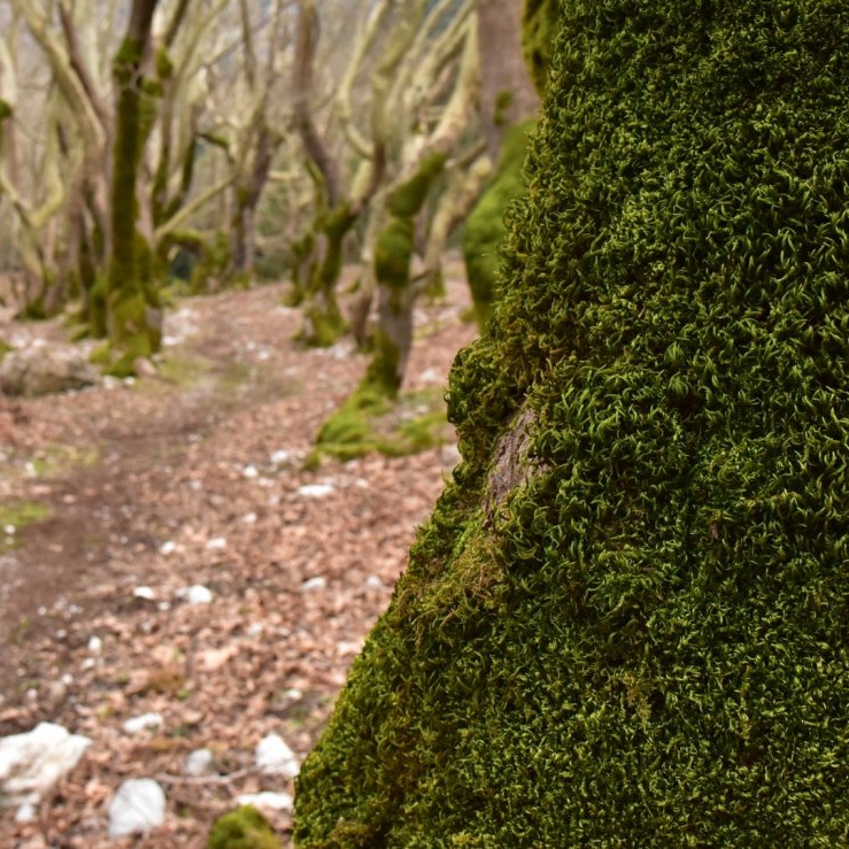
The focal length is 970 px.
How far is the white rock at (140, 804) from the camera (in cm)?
340.6
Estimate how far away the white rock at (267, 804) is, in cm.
334.2
